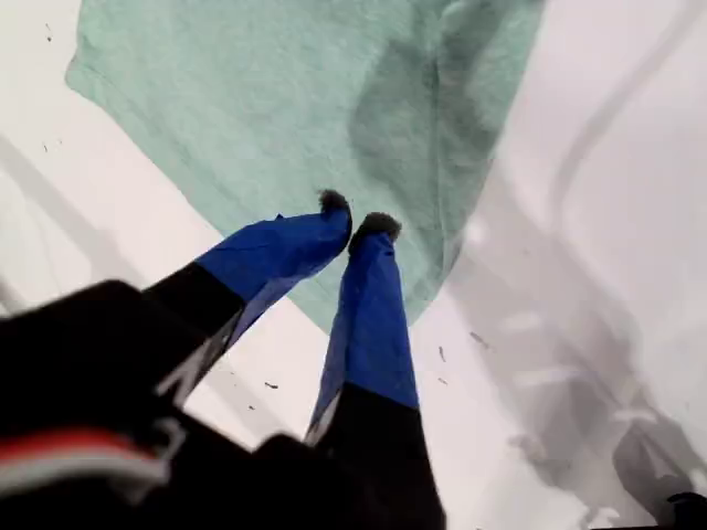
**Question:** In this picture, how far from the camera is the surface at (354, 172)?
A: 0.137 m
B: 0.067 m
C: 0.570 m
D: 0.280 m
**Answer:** D

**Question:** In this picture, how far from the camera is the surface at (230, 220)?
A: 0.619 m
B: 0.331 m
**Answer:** B

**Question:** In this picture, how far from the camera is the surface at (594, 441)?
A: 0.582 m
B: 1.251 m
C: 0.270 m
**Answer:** C

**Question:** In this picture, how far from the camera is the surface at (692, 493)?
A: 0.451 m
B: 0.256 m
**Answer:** B

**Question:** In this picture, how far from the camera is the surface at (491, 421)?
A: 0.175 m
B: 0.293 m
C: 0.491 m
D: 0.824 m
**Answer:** B

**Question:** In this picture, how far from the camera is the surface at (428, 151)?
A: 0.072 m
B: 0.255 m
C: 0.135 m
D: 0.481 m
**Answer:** B

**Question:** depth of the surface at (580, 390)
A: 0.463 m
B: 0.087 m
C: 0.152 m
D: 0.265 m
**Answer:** D

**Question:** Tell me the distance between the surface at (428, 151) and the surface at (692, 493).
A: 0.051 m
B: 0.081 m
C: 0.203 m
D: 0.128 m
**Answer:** C

